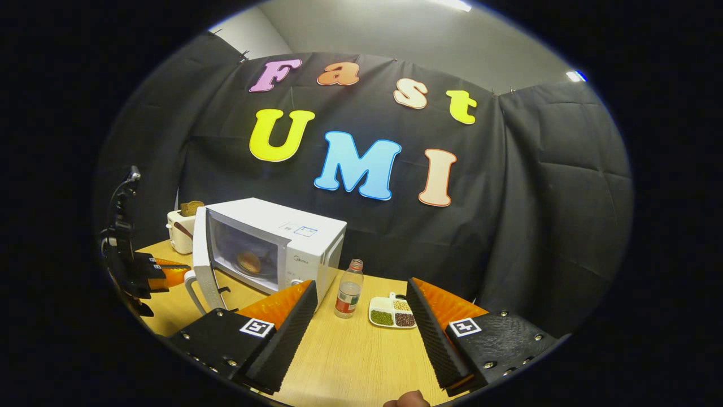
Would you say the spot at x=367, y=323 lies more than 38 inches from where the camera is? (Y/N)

N

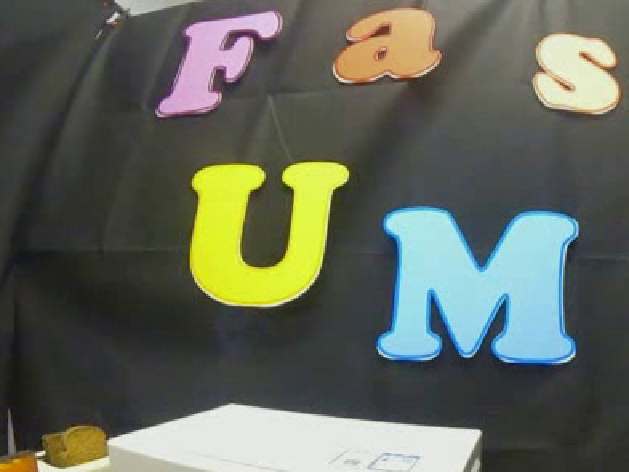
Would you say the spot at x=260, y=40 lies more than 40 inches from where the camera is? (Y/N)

Y

